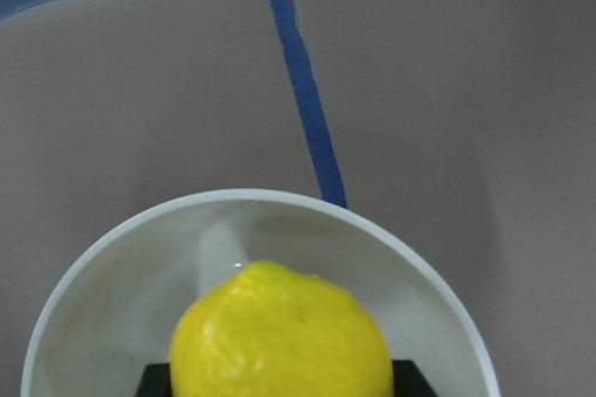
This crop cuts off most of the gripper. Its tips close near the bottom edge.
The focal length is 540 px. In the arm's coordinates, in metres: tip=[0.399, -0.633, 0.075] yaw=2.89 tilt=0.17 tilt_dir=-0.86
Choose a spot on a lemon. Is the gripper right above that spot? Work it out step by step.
Lemon: at (284, 370)
Going straight down, the gripper lands at: (278, 389)
Offset right in the picture ≈ 0.003 m
Offset up in the picture ≈ 0.013 m
Picture right, in the arm's axes = (cos(yaw), sin(yaw)) = (cos(2.89), sin(2.89)) = (-0.969, 0.249)
Picture up, in the arm's axes = (-sin(yaw), cos(yaw)) = (-0.249, -0.969)
Move = offset right * picture right + offset up * picture up = 0.003 * (-0.969, 0.249) + 0.013 * (-0.249, -0.969) = (-0.006, -0.012) m
Target = tip + move = (0.399, -0.633) + (-0.006, -0.012) = (0.393, -0.645) m
Length of the move = sqrt((-0.006)^2 + (-0.012)^2) = 0.013 m
Lined up (within 0.02 m)? 0.013 < 0.02, so yes
